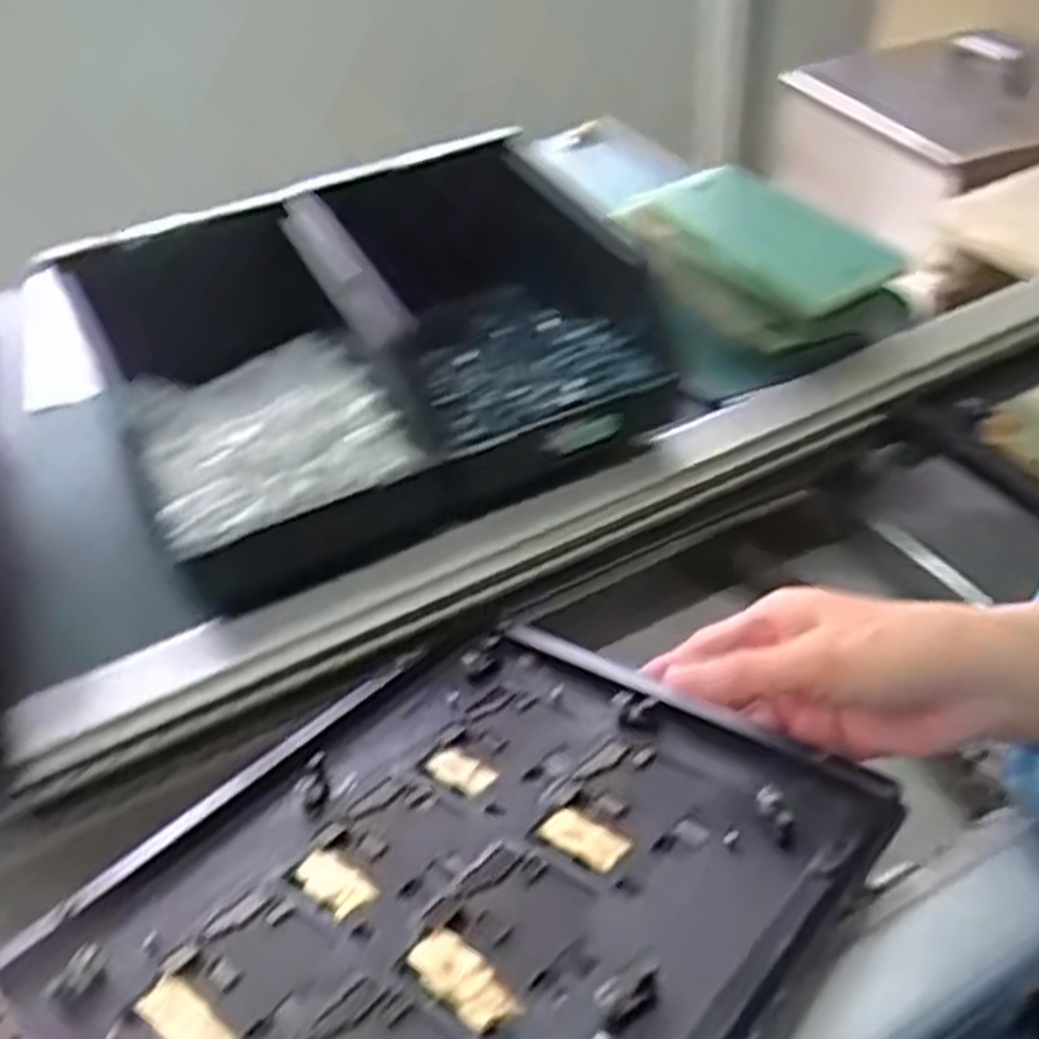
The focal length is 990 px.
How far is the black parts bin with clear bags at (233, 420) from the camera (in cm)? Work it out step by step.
Endpoints: (25, 386), (474, 386)
Real span: about 26.3 cm
Span in pixels = 474 - 25 = 449 px
Distance = focal length * real span / span in pixels = 990 * 26.3 / 449 = 58.0 cm
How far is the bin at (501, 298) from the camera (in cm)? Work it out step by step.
Endpoints: (397, 161), (590, 460)
Real span: about 22.5 cm
Span in pixels = sqrt((590 - 397)^2 + (460 - 161)^2) = 356 px
Distance = focal length * real span / span in pixels = 990 * 22.5 / 356 = 62.6 cm
